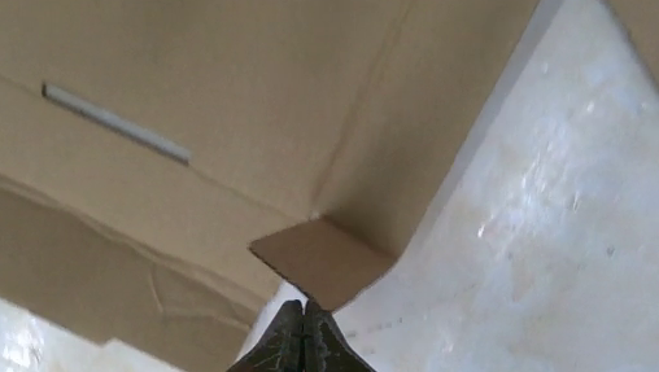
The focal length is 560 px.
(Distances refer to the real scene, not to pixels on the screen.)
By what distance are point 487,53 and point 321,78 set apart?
45 mm

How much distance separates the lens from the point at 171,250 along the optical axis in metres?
0.179

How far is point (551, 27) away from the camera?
14.9 centimetres

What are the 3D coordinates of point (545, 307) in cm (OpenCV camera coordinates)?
(6.5, 3.7, 16.7)

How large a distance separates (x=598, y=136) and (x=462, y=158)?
0.036m

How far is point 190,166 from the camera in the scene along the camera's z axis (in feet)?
0.561

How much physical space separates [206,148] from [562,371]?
129 mm

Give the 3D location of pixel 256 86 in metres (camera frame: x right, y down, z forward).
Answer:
(-0.021, -0.028, 0.162)

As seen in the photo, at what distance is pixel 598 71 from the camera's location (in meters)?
0.150

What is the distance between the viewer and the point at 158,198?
0.575 feet

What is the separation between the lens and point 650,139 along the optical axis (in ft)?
0.499

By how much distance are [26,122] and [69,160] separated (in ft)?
0.057

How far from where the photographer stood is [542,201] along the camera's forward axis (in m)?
0.160

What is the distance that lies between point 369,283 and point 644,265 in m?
0.080

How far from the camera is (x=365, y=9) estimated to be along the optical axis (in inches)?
6.04

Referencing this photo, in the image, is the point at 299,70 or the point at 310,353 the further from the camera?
the point at 299,70

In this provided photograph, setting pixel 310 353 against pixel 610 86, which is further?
pixel 610 86

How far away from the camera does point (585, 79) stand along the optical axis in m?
0.151

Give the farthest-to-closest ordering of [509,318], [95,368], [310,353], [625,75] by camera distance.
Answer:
[95,368]
[509,318]
[625,75]
[310,353]

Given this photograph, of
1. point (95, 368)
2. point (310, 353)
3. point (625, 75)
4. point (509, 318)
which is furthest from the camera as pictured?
point (95, 368)

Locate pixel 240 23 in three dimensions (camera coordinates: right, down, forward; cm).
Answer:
(-2.5, -4.5, 15.9)

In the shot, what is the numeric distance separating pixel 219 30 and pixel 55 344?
12.7 cm
